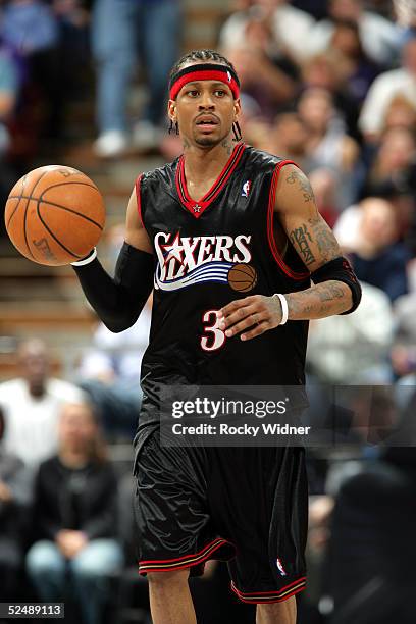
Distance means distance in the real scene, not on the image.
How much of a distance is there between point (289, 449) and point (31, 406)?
24.3ft

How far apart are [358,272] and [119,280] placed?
24.0ft

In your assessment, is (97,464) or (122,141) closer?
(97,464)

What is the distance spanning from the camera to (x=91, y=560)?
48.0 feet

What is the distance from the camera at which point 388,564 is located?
13.0 meters

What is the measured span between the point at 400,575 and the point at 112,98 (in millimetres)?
9973

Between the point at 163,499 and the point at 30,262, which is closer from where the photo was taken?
the point at 163,499

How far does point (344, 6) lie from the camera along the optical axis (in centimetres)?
2247

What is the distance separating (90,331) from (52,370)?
2257 millimetres

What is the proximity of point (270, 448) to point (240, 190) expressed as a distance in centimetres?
98

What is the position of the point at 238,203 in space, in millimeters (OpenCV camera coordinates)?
(113, -408, 9047)

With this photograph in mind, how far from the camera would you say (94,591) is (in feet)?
47.7

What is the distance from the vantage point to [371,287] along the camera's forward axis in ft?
54.5

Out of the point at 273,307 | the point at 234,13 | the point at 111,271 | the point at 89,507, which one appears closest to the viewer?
the point at 273,307

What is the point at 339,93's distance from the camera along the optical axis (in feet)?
70.5

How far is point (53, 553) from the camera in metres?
14.7

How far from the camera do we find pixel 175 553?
28.8 ft

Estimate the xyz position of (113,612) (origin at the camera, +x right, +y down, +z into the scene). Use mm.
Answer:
(-577, 1838, 14742)

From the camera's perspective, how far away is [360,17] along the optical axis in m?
22.7

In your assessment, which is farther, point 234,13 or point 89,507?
point 234,13

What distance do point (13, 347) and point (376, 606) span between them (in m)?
5.02

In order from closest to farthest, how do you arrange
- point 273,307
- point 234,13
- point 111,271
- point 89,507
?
point 273,307, point 89,507, point 111,271, point 234,13

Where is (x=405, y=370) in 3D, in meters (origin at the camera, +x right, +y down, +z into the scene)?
(1.24, 0.37, 15.18)
